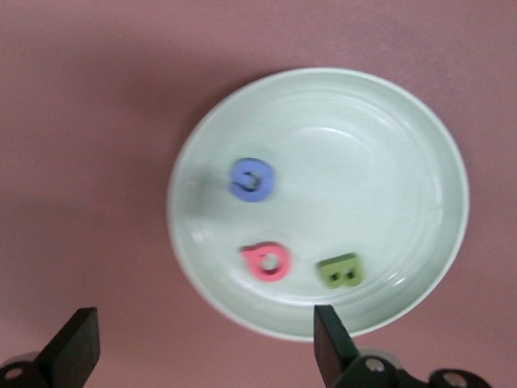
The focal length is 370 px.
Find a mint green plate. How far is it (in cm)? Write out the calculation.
Pixel: (371, 185)
Opposite edges: (168, 204), (468, 204)
Size in pixels = 468 - 168 = 300 px
True size ≈ 19.6 cm
Depth = focal length · true size / size in pixels = 370 · 19.6 / 300 = 24.2 cm
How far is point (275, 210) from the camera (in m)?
0.272
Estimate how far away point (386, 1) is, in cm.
22.8
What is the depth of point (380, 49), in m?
0.237
